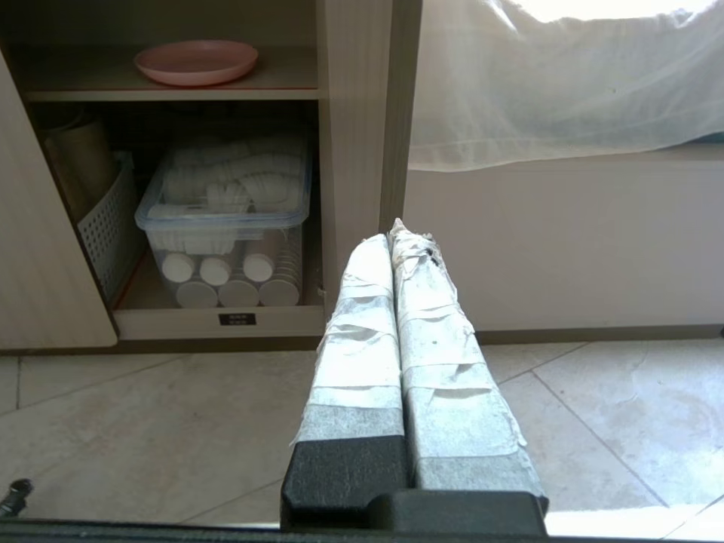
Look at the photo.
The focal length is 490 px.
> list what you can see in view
A pink plate, an open cabinet, a clear plastic bin of white items, a white perforated basket, a sheer white curtain, a tiled floor and two tape-wrapped gripper fingers.
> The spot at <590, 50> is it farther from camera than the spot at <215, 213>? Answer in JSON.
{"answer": false}
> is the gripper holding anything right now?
No, the fingers are closed together with nothing between them.
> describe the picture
A gripper with tape-wrapped fingers points over a tiled floor toward an open cabinet that has a pink plate on its upper shelf and a clear bin of white items below, with a sheer curtain to the right.
